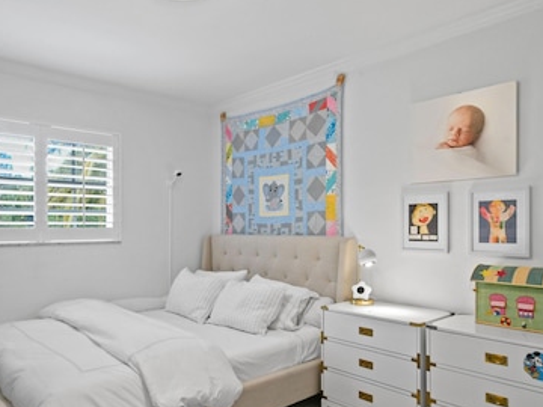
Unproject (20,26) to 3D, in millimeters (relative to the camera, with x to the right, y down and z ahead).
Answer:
(-1575, -1100, 2733)

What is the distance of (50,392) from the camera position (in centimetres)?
184

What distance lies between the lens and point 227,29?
2.91 metres

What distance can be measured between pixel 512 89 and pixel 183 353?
2389mm

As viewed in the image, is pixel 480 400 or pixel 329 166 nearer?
pixel 480 400

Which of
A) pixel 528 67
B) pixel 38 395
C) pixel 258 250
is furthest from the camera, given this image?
pixel 258 250

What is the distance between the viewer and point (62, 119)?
3.59 metres

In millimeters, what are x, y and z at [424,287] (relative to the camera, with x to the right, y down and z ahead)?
(1019, 575, 3058)

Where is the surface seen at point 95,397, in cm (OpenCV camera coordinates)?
(-80, 89, 189)

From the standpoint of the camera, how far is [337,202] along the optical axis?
358cm

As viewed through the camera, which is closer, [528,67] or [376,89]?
[528,67]

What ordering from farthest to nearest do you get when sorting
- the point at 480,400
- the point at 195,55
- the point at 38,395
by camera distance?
the point at 195,55 → the point at 480,400 → the point at 38,395

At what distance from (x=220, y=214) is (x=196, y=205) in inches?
10.5

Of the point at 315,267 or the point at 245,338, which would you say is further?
the point at 315,267

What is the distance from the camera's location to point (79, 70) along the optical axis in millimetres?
3500

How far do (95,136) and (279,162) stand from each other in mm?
1629

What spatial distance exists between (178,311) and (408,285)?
181 centimetres

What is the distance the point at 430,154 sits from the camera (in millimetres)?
3067

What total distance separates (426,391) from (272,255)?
67.5 inches

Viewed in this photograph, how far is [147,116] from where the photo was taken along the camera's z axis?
4.16 m

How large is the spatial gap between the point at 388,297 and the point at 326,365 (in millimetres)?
678

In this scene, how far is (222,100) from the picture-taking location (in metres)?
4.51

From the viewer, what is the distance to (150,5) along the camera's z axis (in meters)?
2.56
